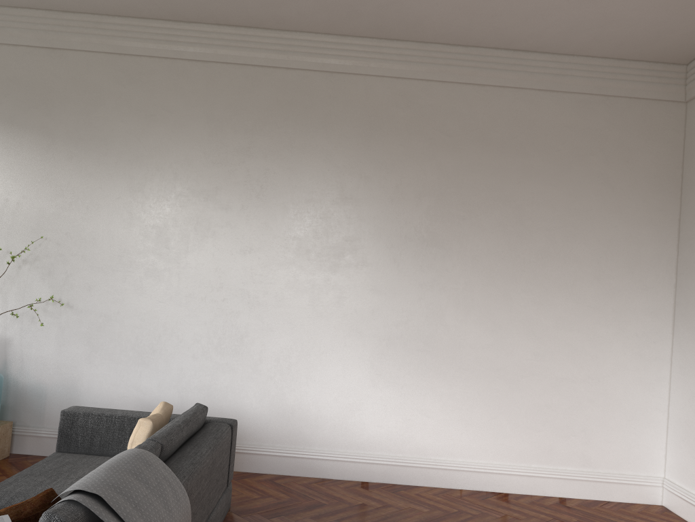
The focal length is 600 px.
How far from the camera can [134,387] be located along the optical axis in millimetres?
5376

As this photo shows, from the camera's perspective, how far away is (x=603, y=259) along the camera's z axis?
18.0 feet

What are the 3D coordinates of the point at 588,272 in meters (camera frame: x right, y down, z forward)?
(2.19, -0.01, 5.46)

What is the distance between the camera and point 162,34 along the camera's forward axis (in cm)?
549

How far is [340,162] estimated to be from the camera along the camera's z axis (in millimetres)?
5480

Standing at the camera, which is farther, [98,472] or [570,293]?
[570,293]

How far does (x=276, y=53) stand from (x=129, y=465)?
403 centimetres

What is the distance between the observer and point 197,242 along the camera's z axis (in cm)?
544

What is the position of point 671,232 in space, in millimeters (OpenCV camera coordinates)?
(2956, -377, 5489)

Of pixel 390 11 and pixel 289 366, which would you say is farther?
pixel 289 366

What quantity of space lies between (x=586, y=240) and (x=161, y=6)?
4305 mm

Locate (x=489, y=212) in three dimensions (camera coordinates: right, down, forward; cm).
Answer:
(129, -56, 548)

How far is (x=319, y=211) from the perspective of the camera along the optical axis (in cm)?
546

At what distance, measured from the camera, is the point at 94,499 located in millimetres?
2267

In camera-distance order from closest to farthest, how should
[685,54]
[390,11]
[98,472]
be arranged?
[98,472] → [390,11] → [685,54]

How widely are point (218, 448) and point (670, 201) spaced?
4.49 meters

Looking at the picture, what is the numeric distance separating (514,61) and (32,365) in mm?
5139

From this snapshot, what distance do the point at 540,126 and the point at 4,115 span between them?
4.89 m

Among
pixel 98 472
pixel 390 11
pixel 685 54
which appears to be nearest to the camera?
pixel 98 472

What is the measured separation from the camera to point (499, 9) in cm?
481

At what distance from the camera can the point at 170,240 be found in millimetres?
5436

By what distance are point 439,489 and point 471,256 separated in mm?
2079
